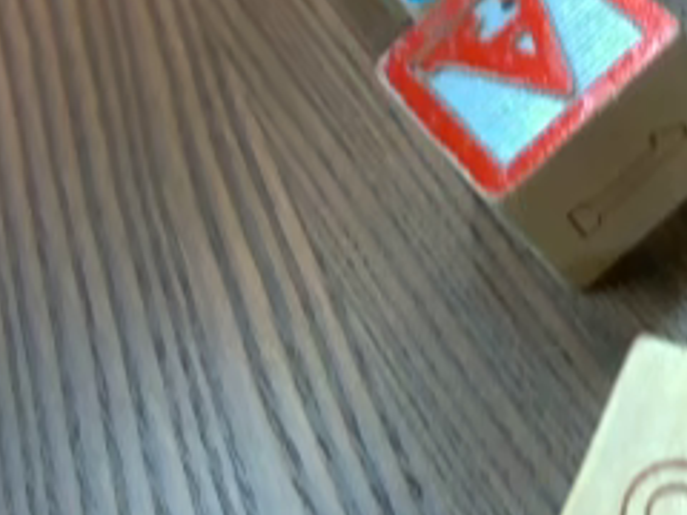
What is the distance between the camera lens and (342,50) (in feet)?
0.566

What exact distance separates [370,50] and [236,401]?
0.214 feet

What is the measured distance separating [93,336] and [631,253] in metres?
0.101

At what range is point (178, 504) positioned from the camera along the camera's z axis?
15.3 cm

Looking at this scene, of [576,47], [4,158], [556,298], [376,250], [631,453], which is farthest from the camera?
[4,158]

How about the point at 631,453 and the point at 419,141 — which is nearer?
the point at 631,453

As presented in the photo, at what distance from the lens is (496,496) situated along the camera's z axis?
0.124 m

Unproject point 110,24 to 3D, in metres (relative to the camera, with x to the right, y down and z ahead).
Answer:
(-0.047, -0.048, 0.212)

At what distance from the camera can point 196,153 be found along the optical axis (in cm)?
18.3

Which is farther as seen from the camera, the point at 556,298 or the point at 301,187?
the point at 301,187

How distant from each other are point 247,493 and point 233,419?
13 millimetres

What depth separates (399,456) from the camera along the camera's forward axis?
135 millimetres

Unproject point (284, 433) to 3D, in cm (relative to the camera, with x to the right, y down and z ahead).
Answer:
(-0.9, 2.8, 14.8)

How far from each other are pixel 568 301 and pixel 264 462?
0.054 meters

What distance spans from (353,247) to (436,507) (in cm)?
4.6

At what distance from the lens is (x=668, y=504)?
0.082m

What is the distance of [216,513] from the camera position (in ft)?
0.488

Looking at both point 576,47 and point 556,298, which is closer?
point 576,47

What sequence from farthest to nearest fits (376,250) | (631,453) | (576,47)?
1. (376,250)
2. (576,47)
3. (631,453)

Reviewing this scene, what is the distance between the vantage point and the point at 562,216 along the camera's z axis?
113 mm

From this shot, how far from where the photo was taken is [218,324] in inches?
6.43

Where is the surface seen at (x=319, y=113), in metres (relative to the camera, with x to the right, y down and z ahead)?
(-0.003, -0.025, 0.170)

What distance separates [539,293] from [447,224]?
21mm
